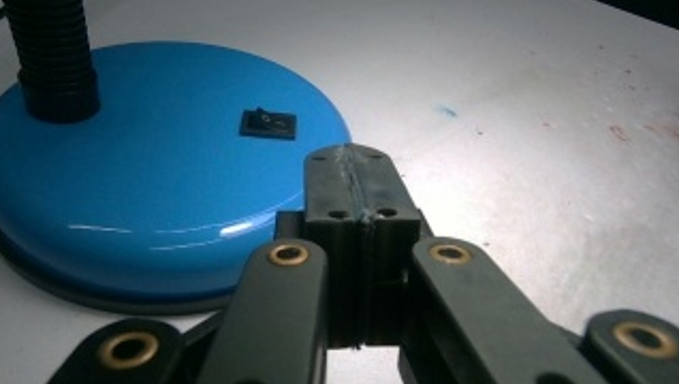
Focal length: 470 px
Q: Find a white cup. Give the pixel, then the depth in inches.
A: Can't see any white cup
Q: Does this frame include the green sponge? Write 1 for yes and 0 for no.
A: 0
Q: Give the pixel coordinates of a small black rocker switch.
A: (267, 122)
